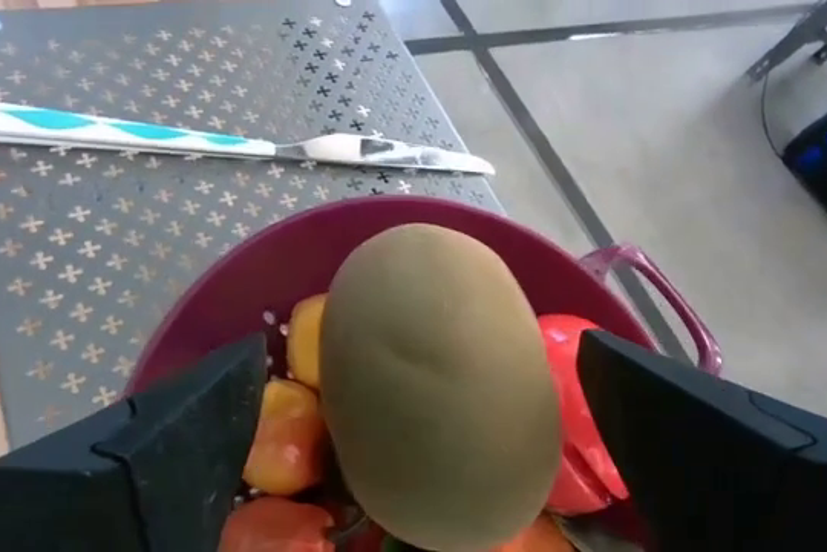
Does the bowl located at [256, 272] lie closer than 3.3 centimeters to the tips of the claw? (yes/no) no
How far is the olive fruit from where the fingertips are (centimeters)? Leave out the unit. 1.9
